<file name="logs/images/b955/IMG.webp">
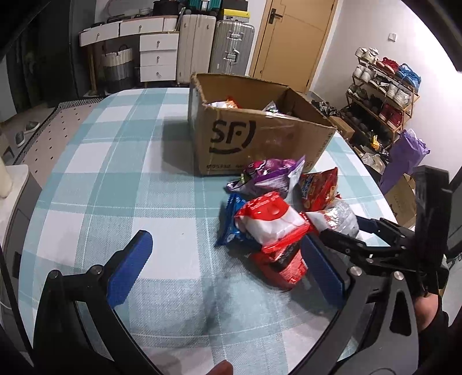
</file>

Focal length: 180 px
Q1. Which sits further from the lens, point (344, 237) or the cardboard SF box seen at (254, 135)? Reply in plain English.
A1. The cardboard SF box seen at (254, 135) is deeper.

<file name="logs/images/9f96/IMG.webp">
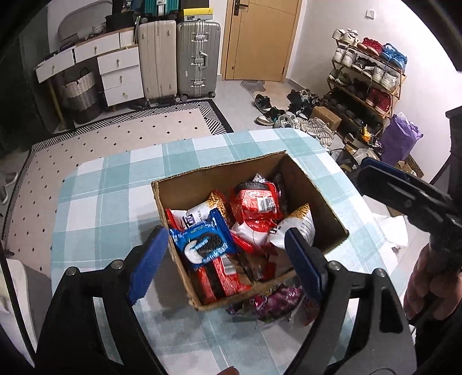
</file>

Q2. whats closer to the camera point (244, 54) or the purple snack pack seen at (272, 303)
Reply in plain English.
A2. The purple snack pack seen at (272, 303) is closest.

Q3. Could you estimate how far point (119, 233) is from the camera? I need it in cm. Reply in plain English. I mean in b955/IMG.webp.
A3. I'd estimate 17.5 centimetres.

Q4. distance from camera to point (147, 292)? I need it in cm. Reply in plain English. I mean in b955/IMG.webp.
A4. Point (147, 292) sits about 14.1 centimetres away.

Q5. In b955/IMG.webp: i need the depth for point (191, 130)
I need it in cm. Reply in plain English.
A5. Close to 28.8 centimetres.

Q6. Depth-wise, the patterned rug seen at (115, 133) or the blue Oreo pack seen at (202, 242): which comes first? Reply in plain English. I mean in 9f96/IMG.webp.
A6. It looks like the blue Oreo pack is nearer.

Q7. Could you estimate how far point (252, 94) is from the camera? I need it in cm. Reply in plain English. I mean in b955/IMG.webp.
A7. That's 31.3 centimetres.

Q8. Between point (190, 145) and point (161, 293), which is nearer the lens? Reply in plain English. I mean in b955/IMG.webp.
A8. Point (161, 293) is in front.

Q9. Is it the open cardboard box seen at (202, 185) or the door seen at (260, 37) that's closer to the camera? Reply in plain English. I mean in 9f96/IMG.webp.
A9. The open cardboard box is nearer the lens.

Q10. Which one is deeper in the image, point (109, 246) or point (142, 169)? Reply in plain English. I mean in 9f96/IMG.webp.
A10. Farther: point (142, 169)

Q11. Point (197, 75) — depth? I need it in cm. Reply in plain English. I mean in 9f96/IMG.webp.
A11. Looks like 127.9 centimetres.

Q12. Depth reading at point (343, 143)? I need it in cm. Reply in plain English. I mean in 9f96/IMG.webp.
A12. 127.7 centimetres.

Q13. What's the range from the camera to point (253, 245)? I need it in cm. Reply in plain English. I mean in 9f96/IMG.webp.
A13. About 21.7 centimetres.

